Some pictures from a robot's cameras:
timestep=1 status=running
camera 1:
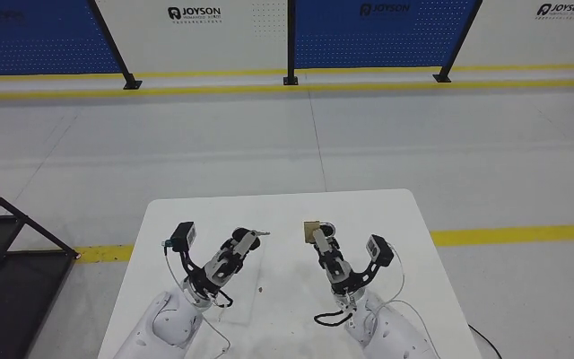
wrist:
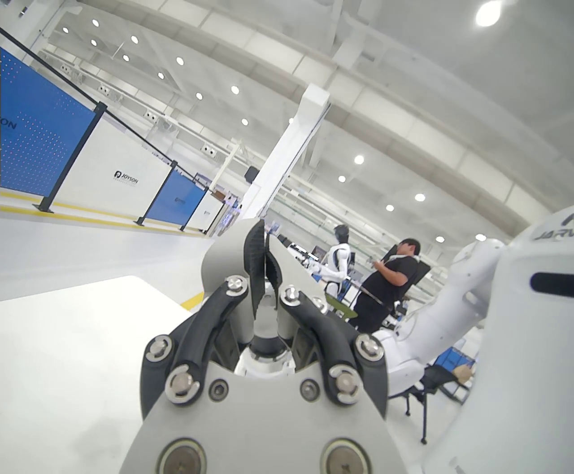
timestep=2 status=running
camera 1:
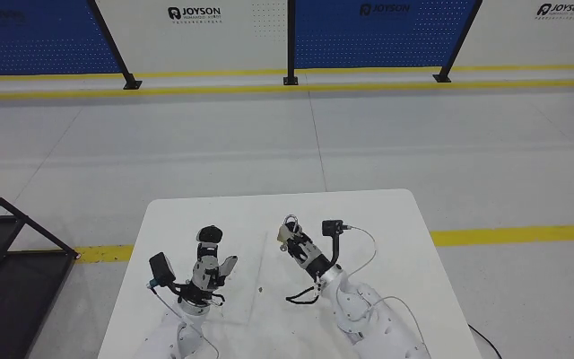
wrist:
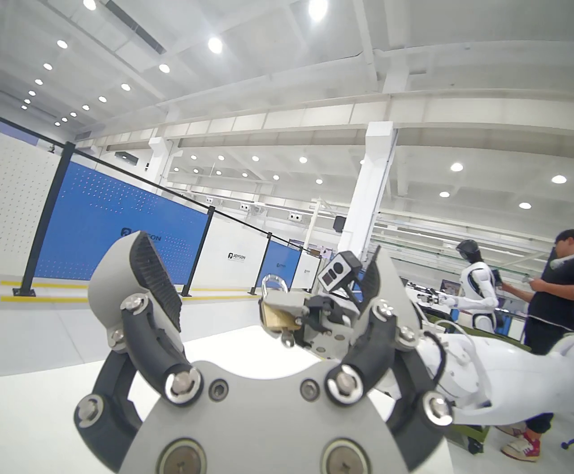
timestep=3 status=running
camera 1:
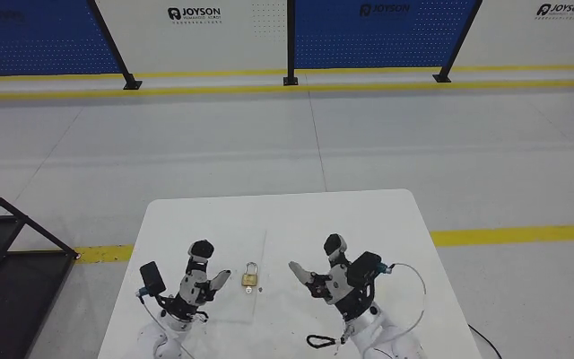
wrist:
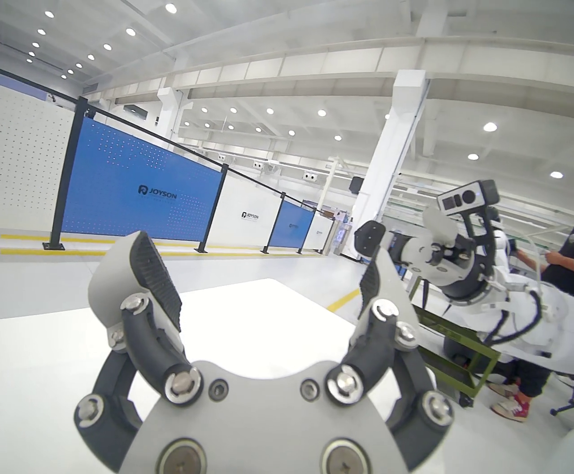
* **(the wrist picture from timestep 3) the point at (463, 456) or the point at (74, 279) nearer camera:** the point at (463, 456)
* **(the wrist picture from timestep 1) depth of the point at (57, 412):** 0.26 m
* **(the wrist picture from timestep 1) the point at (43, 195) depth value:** 1.89 m
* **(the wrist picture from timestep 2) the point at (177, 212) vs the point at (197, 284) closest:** the point at (177, 212)
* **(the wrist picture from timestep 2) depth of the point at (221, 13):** 4.01 m
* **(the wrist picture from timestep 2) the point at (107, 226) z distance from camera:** 1.86 m
